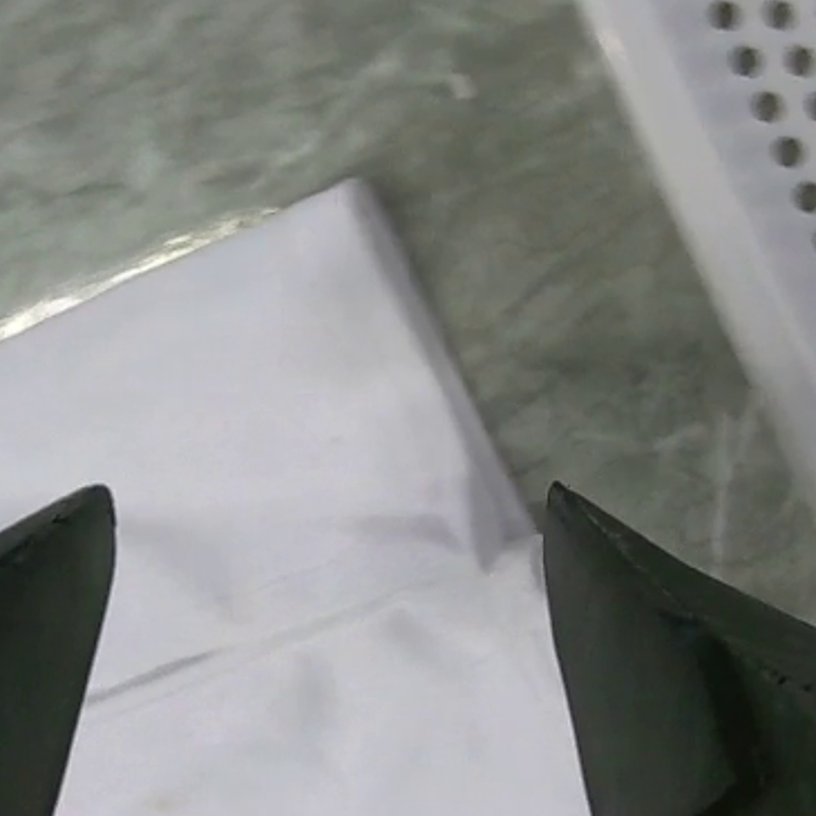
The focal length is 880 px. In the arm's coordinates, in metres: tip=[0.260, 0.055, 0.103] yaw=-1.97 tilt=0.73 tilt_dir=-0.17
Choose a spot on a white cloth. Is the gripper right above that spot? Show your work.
White cloth: pixel (325, 752)
Where the gripper would land: (409, 414)
Offset right in the image ≈ -0.026 m
Offset up in the image ≈ -0.104 m
Image right, in the arm's axes = (cos(yaw), sin(yaw)) = (cos(-1.97), sin(-1.97)) = (-0.389, -0.921)
Image up, in the arm's axes = (-sin(yaw), cos(yaw)) = (0.921, -0.389)
Move = offset right · image right + offset up · image up = -0.026 · (-0.389, -0.921) + (-0.104) · (0.921, -0.389) = (-0.086, 0.064) m
Goal = tip + move = (0.260, 0.055) + (-0.086, 0.064) = (0.174, 0.119) m
Length of the move = √((-0.086)² + 0.064²) = 0.107 m
Lined up (within 0.02 m)? 0.107 ≥ 0.02, so no
